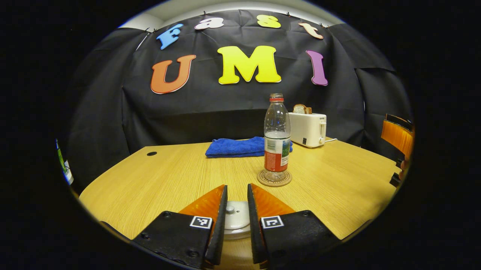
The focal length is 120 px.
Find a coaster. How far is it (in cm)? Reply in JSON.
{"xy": [281, 183], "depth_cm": 23.8}
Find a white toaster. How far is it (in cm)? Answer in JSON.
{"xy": [308, 124], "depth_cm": 41.2}
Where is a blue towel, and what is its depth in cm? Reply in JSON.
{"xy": [224, 147], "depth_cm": 43.0}
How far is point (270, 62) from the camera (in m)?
0.515
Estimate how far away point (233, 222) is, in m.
0.080
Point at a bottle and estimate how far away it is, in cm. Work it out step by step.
Location: (276, 121)
Opposite edges: (264, 137), (290, 137)
Size in the image = 290 - 264 = 26 px
Real size: about 5.1 cm
Distance = focal length * real size / size in the image = 120 * 5.1 / 26 = 23.5 cm
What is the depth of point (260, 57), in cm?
50.6
